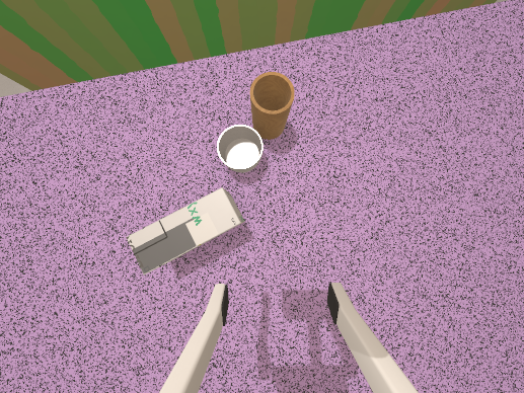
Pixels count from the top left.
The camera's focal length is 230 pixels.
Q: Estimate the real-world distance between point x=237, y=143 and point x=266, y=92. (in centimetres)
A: 8.3 centimetres
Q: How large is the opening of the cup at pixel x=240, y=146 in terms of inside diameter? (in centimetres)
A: 5.7 centimetres
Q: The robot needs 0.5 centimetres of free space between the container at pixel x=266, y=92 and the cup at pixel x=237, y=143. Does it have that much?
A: yes
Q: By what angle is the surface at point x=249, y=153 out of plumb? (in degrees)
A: 90 degrees
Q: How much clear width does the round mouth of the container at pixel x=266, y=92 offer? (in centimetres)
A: 4.4 centimetres
